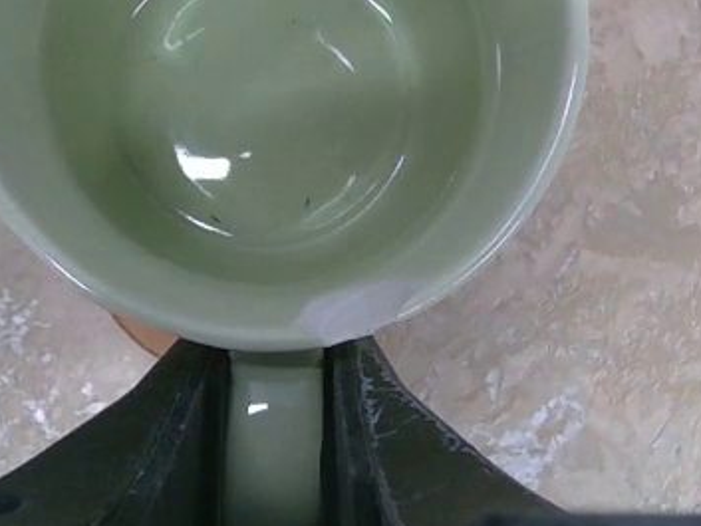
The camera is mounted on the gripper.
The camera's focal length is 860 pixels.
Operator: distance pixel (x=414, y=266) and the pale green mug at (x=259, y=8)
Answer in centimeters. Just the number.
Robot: 5.7
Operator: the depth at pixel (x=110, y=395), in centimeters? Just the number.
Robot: 24.7
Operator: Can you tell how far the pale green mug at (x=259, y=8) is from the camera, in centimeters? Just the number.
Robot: 14.7
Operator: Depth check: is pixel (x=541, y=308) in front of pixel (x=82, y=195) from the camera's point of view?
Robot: No.
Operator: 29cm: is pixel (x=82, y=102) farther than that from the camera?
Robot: No.
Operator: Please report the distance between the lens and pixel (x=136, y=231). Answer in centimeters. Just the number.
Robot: 13.8
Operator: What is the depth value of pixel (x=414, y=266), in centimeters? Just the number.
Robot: 12.2
